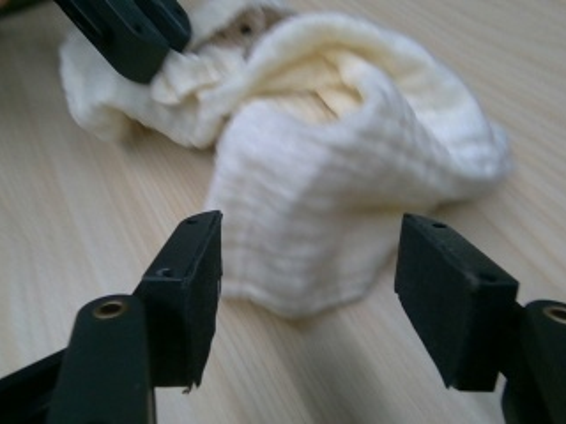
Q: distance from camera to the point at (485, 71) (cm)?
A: Depth: 20.4 cm.
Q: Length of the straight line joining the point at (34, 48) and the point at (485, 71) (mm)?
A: Roughly 274 mm.
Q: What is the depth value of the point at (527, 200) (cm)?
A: Its depth is about 16.1 cm.
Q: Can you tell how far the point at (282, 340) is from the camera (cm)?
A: Approximately 13.5 cm.
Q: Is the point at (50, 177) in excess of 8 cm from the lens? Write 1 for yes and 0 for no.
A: 1
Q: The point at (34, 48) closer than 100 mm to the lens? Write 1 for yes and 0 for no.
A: 0
